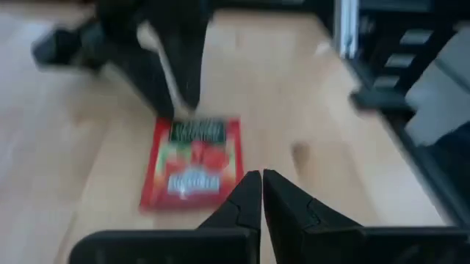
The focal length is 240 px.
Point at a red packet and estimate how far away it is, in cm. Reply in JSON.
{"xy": [194, 171], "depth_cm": 16.0}
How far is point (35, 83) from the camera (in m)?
0.21
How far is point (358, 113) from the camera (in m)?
0.21
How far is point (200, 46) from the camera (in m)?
0.18
